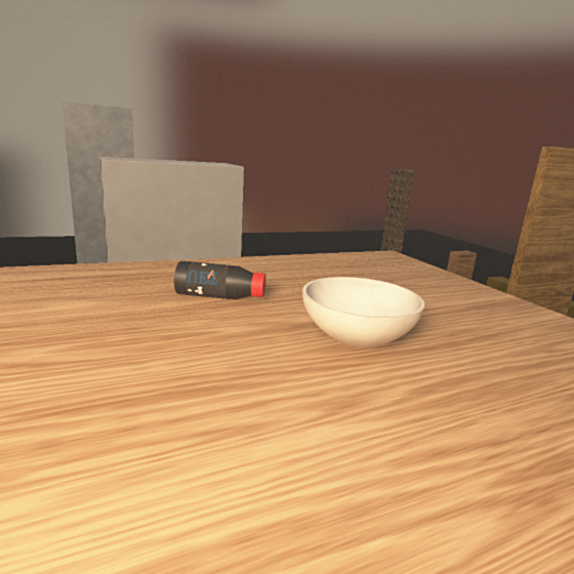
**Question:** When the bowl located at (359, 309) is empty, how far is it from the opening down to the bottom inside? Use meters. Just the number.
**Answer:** 0.043

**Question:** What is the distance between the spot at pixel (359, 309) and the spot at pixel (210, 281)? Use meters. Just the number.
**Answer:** 0.179

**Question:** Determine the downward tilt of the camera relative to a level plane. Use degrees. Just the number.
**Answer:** 18

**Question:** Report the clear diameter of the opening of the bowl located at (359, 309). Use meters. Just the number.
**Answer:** 0.116

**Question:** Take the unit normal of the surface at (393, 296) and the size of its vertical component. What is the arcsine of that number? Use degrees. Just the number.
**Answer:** 19

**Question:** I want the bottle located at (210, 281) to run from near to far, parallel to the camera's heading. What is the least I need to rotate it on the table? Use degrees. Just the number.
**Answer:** 85

